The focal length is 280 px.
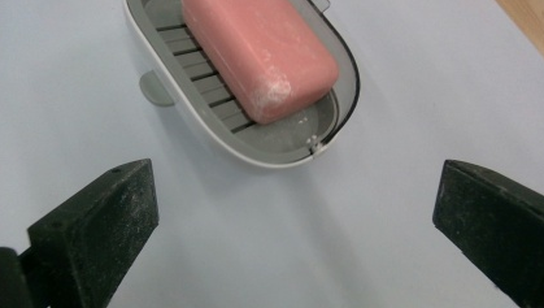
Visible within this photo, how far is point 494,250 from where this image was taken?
7.1 centimetres

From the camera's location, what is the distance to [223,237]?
0.548 ft

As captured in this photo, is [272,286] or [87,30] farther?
[87,30]

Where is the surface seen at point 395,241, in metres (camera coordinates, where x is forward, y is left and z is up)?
(0.170, -0.074, -0.053)

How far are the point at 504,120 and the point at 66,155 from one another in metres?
0.287

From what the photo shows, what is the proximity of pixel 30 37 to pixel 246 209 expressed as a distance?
187 mm

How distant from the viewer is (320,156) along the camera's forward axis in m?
0.180

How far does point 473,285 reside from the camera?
0.166 metres

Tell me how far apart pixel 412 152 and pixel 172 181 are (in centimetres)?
15.4

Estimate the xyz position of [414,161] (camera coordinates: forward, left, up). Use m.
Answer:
(0.181, -0.092, -0.005)

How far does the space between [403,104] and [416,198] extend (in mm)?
63

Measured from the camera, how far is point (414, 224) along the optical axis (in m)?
0.173

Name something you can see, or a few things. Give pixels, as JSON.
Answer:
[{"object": "soap", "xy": [257, 55]}, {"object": "dish", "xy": [270, 161]}]

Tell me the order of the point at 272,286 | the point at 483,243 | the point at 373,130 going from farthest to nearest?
the point at 373,130 > the point at 272,286 > the point at 483,243

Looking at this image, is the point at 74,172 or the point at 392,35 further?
the point at 392,35

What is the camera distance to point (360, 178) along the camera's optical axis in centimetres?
17.8

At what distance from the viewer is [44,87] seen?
183 mm

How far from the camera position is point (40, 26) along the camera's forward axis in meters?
0.192
